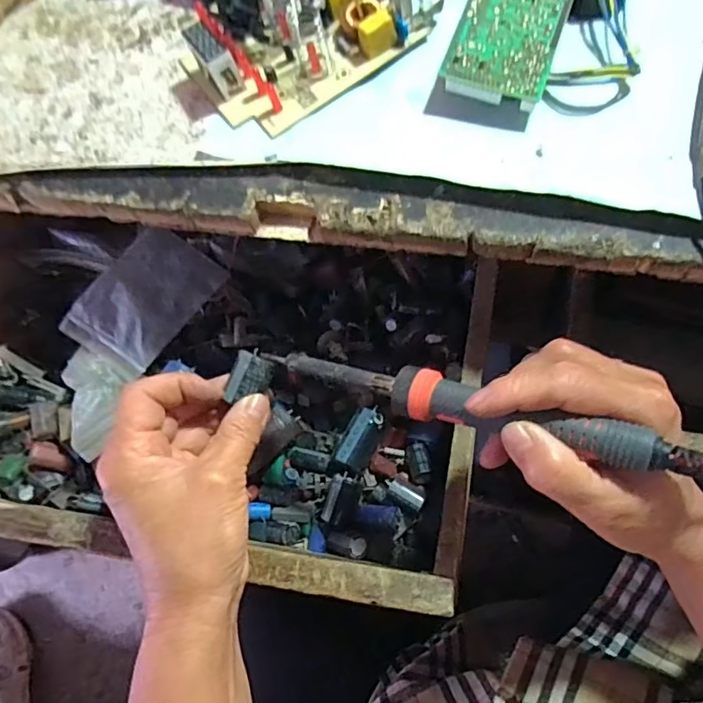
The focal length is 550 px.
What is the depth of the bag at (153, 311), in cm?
39.4
